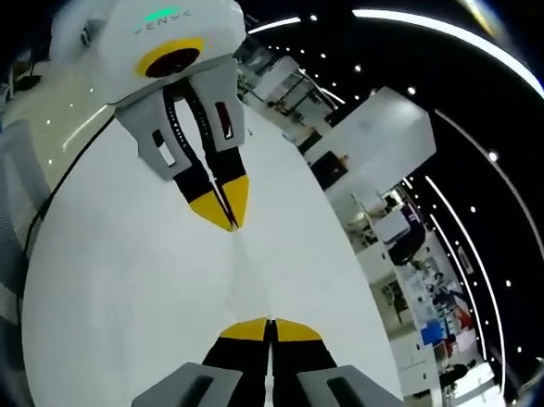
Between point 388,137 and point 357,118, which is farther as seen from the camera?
point 357,118

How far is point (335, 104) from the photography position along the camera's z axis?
475.6 centimetres

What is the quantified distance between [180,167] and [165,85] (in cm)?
5.8

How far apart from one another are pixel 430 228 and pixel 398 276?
172.58 inches

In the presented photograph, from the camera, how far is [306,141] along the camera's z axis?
10.335ft

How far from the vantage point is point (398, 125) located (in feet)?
7.21

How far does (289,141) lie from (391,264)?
1.69 m

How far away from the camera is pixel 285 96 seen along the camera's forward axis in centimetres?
505.9

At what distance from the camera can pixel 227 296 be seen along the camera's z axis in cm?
32.6

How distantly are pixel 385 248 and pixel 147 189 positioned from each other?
2279 mm

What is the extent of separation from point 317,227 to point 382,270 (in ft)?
5.24

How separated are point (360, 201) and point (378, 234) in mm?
549

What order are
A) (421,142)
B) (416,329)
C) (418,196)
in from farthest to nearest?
1. (418,196)
2. (421,142)
3. (416,329)

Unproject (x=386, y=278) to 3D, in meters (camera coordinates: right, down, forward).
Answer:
(1.435, 0.899, 1.989)

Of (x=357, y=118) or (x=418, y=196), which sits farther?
(x=418, y=196)

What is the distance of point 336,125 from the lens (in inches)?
109.82

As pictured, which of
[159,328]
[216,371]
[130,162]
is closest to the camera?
[216,371]

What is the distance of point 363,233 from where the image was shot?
3926mm

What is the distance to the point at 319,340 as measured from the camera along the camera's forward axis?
7.4cm

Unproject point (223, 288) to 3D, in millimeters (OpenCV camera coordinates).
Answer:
(-91, 158, 334)

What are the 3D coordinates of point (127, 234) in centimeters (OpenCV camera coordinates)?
(-24.3, 4.6, 26.0)

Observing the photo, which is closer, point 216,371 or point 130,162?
point 216,371

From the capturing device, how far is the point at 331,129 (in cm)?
285.5
